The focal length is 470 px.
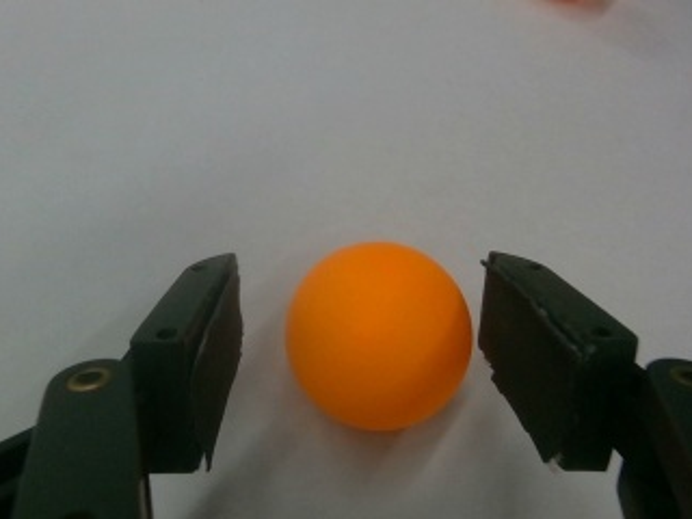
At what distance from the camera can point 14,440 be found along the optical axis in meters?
0.06

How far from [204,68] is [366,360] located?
142 millimetres

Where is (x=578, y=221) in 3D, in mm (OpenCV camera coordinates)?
(75, -12, 157)

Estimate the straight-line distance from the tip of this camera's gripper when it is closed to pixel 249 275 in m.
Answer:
0.03

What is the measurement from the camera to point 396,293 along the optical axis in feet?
0.30

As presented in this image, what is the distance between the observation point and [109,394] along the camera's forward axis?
59 millimetres

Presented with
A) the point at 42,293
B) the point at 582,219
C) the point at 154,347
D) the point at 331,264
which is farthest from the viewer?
the point at 582,219

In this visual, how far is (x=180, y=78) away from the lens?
0.17m

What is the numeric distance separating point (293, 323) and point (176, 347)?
1.40 inches

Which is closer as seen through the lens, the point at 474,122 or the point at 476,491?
the point at 476,491

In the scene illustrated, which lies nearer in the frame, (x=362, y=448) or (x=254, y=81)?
(x=362, y=448)

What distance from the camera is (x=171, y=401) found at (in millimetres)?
66

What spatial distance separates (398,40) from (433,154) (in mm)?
68

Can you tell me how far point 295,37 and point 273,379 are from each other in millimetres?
146

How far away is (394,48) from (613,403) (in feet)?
0.56

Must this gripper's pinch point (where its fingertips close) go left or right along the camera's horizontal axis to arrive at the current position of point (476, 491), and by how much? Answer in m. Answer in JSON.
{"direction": "right", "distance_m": 0.027}

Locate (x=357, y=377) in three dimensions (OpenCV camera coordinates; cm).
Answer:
(0.2, 2.2, 8.9)

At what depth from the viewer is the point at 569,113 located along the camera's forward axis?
188mm

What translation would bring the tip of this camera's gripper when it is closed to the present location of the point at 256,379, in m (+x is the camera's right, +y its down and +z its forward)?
(-0.025, 0.022, 0.001)

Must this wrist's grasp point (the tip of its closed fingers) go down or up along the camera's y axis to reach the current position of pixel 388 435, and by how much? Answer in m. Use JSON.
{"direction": "down", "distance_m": 0.034}

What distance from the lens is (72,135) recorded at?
15.1cm

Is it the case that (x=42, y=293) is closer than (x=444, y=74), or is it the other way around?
(x=42, y=293)

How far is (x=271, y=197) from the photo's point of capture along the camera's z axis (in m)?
0.15

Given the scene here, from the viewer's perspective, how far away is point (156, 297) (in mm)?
123

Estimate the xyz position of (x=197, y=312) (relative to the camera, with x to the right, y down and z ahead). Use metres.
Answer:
(-0.024, 0.008, 0.073)

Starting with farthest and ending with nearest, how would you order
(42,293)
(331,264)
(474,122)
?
(474,122) > (42,293) > (331,264)
